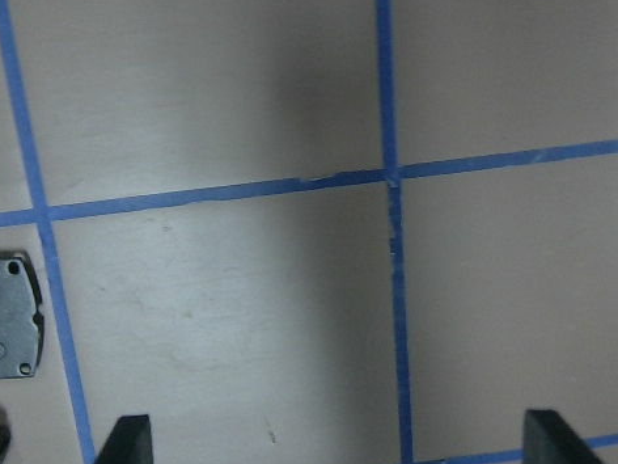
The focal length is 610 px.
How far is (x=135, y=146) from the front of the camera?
40.1 cm

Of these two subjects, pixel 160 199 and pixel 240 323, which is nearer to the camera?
pixel 160 199

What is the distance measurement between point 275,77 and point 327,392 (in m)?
0.24

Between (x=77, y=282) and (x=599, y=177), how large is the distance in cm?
37.7

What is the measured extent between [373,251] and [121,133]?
0.19 meters

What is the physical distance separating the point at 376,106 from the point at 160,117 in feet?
0.48

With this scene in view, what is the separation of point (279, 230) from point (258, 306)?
59 millimetres

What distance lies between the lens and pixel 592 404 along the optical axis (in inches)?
19.43

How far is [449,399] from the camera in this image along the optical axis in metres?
0.48

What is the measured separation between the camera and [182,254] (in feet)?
1.40

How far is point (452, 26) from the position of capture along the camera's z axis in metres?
0.40

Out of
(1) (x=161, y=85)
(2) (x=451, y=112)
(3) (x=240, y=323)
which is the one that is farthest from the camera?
(3) (x=240, y=323)

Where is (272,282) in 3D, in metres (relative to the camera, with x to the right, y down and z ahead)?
(-0.026, 0.036, 0.438)

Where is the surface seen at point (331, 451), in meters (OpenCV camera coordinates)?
(0.018, 0.171, 0.482)

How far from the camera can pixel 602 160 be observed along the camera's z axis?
1.436ft

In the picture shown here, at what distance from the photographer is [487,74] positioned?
1.352 feet

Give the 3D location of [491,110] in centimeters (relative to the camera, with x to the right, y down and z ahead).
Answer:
(12.5, -8.3, 41.9)

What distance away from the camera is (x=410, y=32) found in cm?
39.9

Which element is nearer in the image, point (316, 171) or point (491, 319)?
point (316, 171)

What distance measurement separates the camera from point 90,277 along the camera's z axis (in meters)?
0.42

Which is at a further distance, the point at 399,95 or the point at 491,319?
the point at 491,319

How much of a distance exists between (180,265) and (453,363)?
220mm

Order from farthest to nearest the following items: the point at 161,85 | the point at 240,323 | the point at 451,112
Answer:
the point at 240,323 → the point at 451,112 → the point at 161,85
